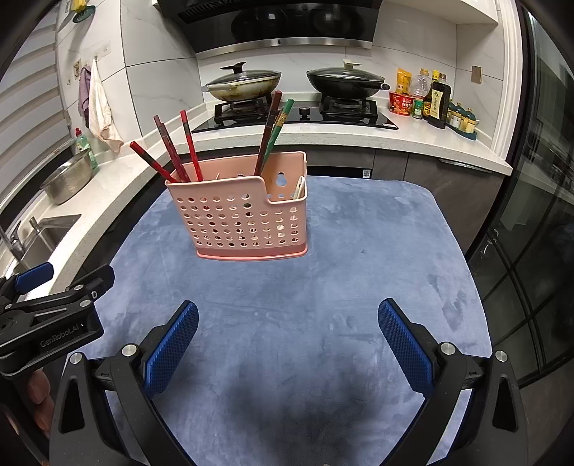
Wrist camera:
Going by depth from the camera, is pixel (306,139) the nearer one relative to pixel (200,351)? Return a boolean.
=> False
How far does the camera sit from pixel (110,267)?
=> About 0.132 m.
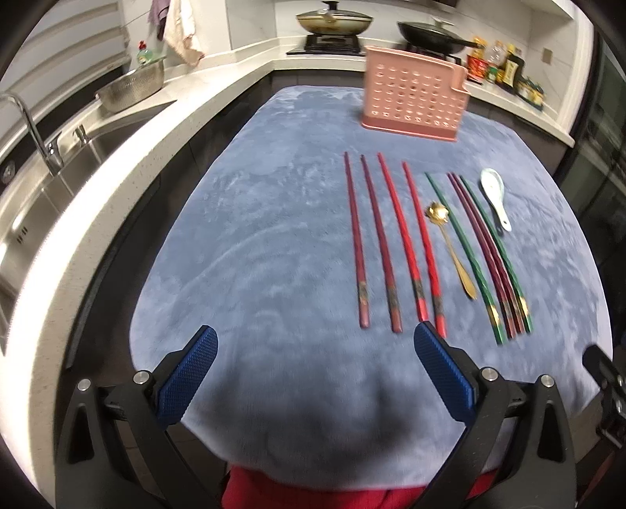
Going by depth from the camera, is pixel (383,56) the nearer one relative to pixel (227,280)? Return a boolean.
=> False
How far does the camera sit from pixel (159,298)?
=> About 0.207 m.
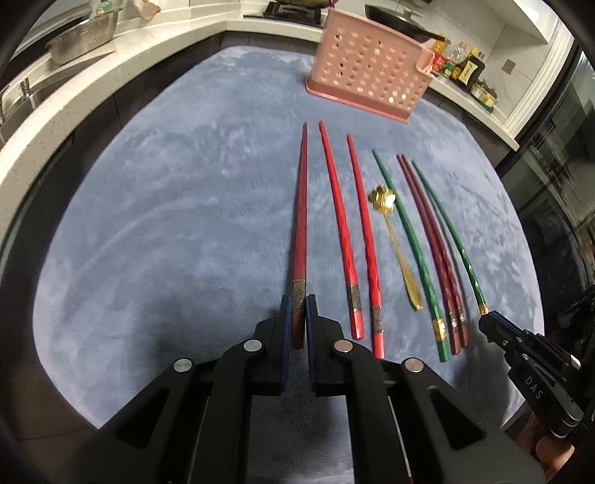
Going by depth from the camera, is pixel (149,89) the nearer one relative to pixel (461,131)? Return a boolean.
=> True
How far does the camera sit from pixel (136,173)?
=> About 0.170 m.
